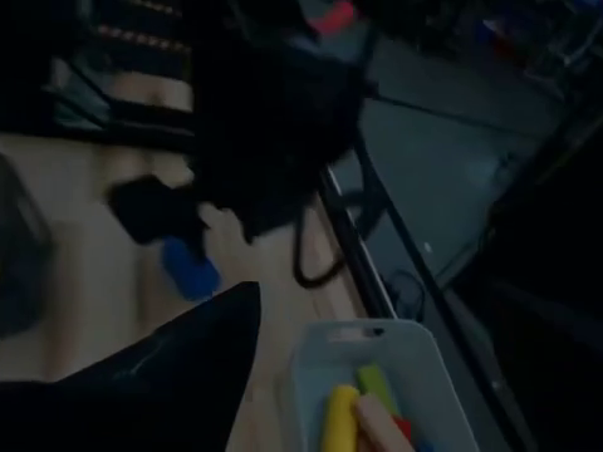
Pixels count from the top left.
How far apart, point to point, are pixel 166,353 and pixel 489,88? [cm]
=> 480.3 centimeters
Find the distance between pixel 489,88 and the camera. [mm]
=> 4162 millimeters
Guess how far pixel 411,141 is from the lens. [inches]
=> 106.7 inches
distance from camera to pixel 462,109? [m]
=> 3.463 meters
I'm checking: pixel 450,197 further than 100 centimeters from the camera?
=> Yes
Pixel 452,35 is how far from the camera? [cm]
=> 428.3 centimeters
